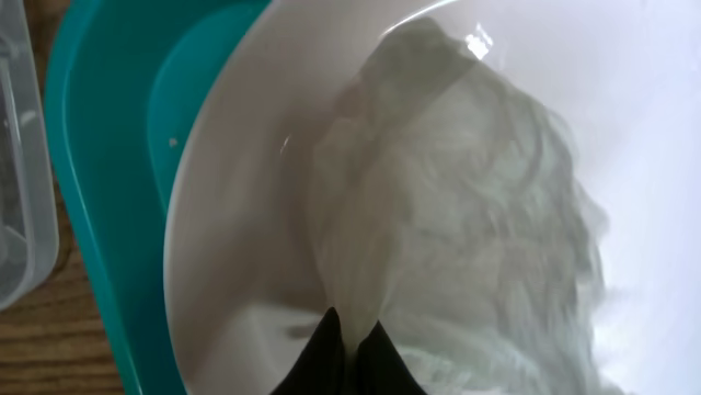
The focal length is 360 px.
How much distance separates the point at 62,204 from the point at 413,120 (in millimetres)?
101

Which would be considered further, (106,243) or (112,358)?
(112,358)

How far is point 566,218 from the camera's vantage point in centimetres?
9.8

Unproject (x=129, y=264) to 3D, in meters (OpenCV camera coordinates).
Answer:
(-0.060, 0.018, 0.096)

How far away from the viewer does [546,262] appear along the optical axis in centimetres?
10.0

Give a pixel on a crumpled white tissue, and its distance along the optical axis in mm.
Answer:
(460, 219), 97 mm

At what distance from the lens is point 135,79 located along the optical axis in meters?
0.09

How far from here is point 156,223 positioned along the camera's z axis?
0.328 ft

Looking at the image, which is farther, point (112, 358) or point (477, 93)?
point (112, 358)

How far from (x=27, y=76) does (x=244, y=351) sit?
95 mm

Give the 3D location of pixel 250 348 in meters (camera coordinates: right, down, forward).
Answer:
(-0.031, 0.046, 0.108)

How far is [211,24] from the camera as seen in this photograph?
0.291 ft

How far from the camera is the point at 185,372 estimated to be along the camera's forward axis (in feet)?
0.35

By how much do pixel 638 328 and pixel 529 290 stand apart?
0.111 feet

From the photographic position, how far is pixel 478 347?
103 millimetres

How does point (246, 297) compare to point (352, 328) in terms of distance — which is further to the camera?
point (246, 297)

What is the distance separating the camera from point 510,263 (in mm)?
100

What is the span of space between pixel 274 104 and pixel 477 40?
5.4cm
